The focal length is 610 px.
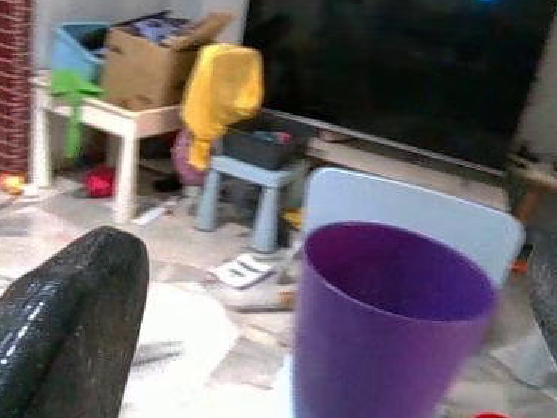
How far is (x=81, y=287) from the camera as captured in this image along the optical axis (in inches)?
2.93

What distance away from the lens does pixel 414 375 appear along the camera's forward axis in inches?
30.69

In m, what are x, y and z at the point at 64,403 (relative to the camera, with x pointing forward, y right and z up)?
(0.068, -0.024, -0.022)

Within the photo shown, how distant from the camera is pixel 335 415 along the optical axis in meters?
0.814

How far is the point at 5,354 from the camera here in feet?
0.210

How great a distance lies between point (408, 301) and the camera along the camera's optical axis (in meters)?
0.950

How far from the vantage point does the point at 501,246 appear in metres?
0.984

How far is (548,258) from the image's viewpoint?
0.096 metres

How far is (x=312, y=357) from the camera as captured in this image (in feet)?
2.663

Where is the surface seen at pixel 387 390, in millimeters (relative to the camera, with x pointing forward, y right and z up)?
(784, 142, -238)

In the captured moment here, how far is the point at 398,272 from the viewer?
946 mm
